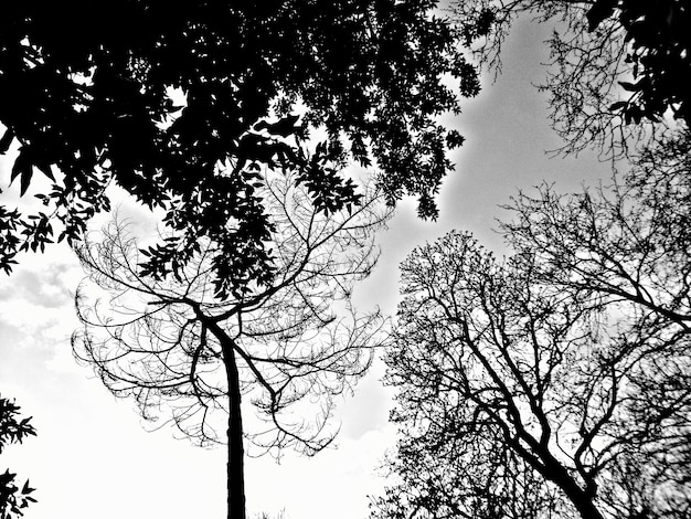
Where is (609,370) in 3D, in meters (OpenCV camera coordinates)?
(5.10, 2.14, 6.31)

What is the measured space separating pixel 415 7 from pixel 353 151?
214 cm

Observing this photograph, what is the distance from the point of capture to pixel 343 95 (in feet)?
16.1

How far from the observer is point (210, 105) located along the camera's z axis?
259 cm

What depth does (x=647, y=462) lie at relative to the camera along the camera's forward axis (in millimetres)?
5902

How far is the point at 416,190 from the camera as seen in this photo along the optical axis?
5523mm

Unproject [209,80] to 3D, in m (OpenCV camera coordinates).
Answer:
(-1.23, -1.62, 2.96)

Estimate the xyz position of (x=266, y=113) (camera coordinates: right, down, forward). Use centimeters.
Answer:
(-63, -117, 262)

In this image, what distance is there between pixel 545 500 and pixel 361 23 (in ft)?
33.0

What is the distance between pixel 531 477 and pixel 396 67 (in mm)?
8582

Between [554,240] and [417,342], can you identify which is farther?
[417,342]

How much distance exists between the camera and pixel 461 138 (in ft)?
17.0

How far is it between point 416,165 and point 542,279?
16.9 ft

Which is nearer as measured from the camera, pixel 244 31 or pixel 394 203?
pixel 244 31

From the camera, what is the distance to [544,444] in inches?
316

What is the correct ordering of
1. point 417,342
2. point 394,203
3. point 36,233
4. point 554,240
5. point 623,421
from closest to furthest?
point 36,233 → point 394,203 → point 623,421 → point 554,240 → point 417,342

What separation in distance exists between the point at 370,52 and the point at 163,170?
139 inches

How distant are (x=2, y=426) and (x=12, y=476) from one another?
78 cm

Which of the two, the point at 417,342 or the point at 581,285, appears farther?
the point at 417,342

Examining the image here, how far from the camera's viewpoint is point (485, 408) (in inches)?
337

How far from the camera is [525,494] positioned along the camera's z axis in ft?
18.3

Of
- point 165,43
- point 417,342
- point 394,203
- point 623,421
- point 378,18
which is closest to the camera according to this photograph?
point 165,43

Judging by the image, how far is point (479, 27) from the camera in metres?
4.96
